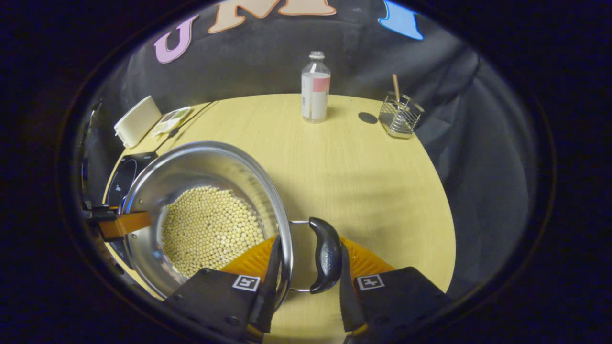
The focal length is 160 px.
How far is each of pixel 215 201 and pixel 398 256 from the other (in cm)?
30.2

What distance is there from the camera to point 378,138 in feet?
1.12

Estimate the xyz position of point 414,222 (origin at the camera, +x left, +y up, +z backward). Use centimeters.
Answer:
(-19.4, -9.6, -21.7)

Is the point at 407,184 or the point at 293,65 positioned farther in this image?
the point at 293,65

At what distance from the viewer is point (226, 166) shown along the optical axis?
17.4cm

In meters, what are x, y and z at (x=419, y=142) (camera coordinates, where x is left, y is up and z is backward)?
(-0.329, 0.113, -0.352)

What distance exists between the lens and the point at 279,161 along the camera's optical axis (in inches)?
11.11

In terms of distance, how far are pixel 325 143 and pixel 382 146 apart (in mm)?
138

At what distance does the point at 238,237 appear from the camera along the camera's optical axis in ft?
0.56

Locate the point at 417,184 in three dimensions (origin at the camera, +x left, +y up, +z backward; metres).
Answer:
(-0.234, -0.021, -0.265)

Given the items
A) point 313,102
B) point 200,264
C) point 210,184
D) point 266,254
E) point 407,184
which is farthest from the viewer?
point 313,102

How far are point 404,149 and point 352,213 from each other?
0.809 ft

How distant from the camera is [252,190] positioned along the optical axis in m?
0.17

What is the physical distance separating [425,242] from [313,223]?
0.780 ft

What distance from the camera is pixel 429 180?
27.3 cm

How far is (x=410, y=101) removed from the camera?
304 mm

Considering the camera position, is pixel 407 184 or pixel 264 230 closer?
pixel 264 230

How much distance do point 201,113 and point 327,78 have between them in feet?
1.41

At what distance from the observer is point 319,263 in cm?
10.2

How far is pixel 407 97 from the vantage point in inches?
12.16

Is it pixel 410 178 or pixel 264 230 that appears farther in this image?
pixel 410 178

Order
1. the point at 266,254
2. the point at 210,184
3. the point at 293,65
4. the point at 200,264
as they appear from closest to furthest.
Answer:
the point at 266,254 < the point at 200,264 < the point at 210,184 < the point at 293,65

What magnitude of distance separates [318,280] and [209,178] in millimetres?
210
